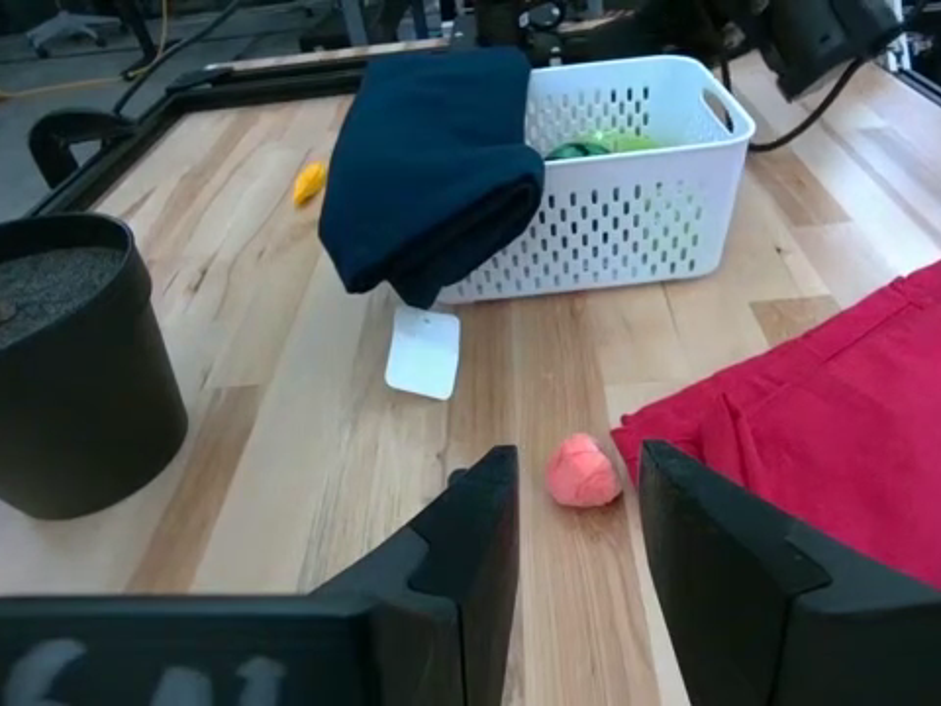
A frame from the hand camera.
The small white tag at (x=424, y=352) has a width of 34 mm.
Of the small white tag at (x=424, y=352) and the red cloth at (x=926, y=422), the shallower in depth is the red cloth.
